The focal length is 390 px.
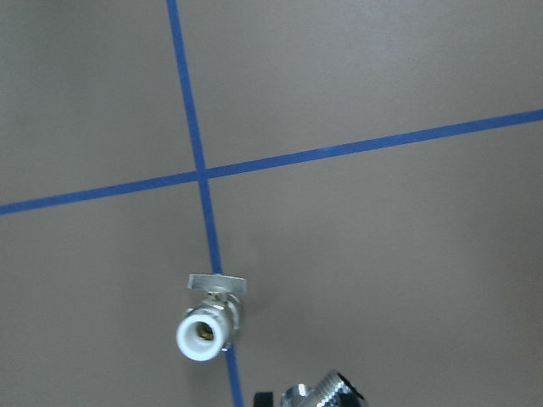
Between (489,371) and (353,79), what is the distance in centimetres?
29.5

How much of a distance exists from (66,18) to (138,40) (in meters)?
0.083

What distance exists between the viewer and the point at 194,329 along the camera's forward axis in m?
0.339

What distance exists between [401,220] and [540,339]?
0.161 meters

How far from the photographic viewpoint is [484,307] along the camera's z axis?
13.86 inches

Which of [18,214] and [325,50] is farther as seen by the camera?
[18,214]

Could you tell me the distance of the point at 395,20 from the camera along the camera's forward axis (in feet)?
1.209

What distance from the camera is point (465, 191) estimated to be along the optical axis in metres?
0.356

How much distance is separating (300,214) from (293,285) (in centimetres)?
6.8

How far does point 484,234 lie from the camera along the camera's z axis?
1.160 ft

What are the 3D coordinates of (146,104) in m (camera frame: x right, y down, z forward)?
(-0.124, -0.097, 0.389)

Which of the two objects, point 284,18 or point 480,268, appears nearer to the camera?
point 480,268

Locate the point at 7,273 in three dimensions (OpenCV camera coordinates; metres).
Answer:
(-0.272, 0.074, 0.401)

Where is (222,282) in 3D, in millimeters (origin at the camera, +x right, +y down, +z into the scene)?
(-43, 71, 342)

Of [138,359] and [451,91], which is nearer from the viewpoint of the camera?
[451,91]

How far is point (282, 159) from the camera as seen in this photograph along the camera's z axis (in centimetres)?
37.5

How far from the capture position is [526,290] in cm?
35.0

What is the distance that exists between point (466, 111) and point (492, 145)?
0.039 m

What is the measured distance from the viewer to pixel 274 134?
0.376m

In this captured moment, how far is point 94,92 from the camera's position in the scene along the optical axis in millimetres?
395

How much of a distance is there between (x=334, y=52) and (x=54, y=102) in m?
0.286
